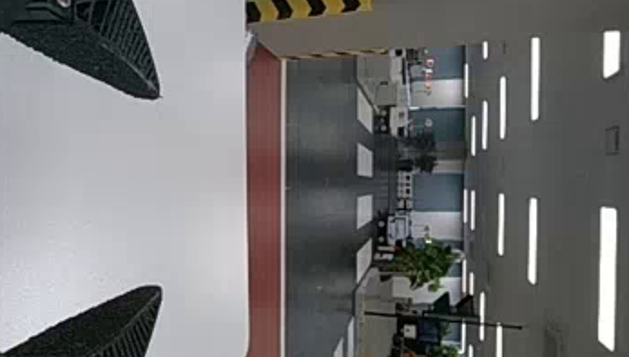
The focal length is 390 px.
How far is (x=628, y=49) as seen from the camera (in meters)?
3.24

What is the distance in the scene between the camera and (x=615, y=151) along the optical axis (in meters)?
3.37

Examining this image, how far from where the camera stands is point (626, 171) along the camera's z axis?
3.22 metres

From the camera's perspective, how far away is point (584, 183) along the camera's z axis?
405.3cm

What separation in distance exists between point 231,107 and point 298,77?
3.16 m

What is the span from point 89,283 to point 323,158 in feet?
13.69

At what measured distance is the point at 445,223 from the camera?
958.5cm

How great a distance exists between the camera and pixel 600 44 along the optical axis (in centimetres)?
373.7

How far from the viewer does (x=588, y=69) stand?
4.03 meters

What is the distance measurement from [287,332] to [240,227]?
2.97 m

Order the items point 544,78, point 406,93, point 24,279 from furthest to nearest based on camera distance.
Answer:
1. point 406,93
2. point 544,78
3. point 24,279

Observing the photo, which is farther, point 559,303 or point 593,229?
point 559,303

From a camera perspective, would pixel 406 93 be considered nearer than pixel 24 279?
No

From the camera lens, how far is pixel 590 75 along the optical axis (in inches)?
155.85

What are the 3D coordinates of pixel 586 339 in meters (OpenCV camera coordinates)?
(2.724, 1.618, 3.864)

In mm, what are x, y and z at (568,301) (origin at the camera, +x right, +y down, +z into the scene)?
(2858, 1390, 4361)

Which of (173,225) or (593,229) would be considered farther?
(593,229)

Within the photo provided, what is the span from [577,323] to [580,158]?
1757mm

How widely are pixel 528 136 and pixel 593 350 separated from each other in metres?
3.45

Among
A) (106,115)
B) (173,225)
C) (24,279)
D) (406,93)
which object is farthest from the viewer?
(406,93)

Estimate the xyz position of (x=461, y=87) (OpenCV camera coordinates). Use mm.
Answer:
(3479, -2147, 9384)

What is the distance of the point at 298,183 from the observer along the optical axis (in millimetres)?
3598

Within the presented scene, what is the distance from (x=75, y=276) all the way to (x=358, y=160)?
651.0cm
